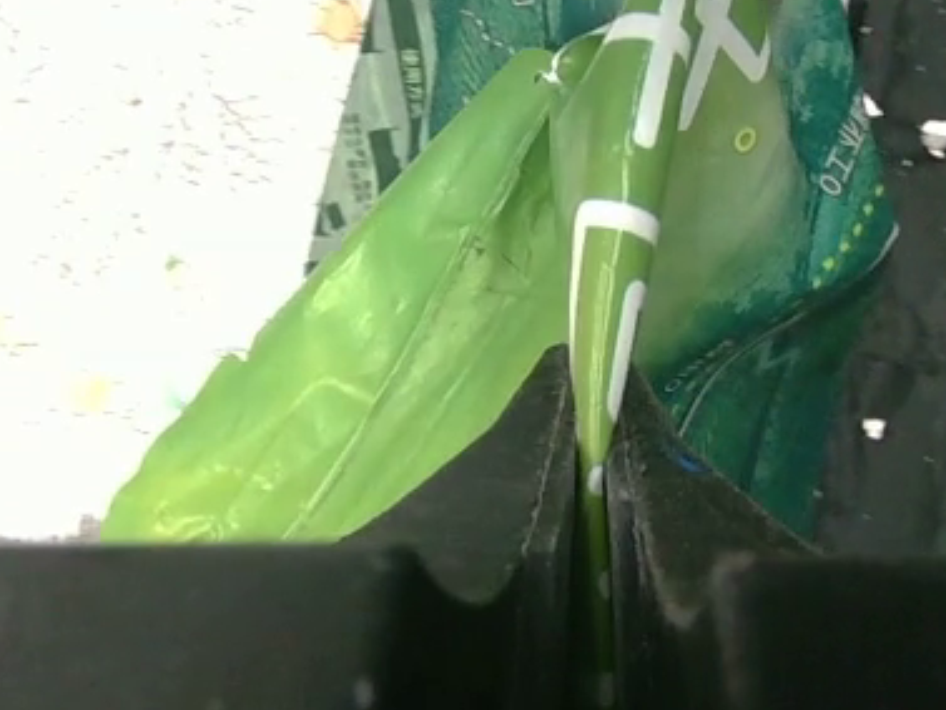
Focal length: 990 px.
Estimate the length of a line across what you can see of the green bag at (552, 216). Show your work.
Actual size ≈ 11.9 cm
Opposite edges: (347, 115), (840, 358)
Size in pixels = √((840 − 347)² + (358 − 115)²) = 550 px
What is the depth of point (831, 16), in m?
0.173
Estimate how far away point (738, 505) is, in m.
0.089
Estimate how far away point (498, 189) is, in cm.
17.1
